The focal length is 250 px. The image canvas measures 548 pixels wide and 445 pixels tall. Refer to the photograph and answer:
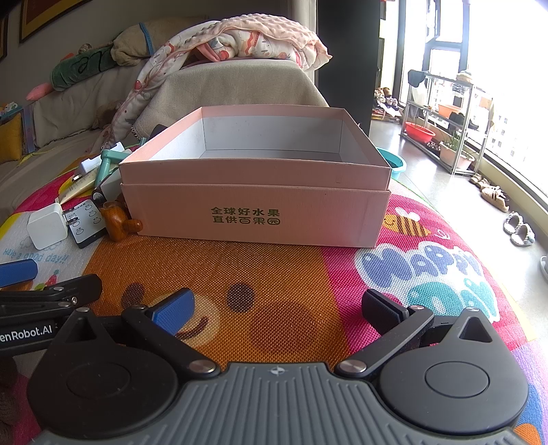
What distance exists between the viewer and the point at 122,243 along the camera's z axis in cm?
19.0

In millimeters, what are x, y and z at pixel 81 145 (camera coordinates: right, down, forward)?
(-687, -299, 664)

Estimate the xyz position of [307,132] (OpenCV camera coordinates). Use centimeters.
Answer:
(4.1, -13.3, 32.5)

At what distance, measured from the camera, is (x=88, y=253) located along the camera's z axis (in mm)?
179

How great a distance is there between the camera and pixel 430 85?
72.07 inches

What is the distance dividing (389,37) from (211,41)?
3.508 metres

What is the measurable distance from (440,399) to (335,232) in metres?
0.146

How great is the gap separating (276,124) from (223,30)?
0.782 feet

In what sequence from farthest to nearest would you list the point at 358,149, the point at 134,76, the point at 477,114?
1. the point at 477,114
2. the point at 134,76
3. the point at 358,149

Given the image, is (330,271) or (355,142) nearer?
(330,271)

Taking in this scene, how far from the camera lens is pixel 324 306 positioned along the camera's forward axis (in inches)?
5.88

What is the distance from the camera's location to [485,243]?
3.331 ft

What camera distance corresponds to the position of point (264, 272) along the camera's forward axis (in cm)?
17.2

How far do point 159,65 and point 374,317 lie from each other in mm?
583

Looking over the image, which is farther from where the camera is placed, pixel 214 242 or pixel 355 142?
pixel 355 142

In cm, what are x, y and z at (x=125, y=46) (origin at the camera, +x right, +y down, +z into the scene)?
(-61.6, -75.3, 69.3)

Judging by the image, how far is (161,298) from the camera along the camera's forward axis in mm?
151

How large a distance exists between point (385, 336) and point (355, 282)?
9.6cm

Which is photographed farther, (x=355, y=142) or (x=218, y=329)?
(x=355, y=142)

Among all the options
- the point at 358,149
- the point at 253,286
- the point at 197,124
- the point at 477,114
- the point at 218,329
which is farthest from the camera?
the point at 477,114

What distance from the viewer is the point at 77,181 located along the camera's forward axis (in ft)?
0.860

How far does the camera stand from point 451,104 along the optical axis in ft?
5.757

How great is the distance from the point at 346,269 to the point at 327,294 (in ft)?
0.085
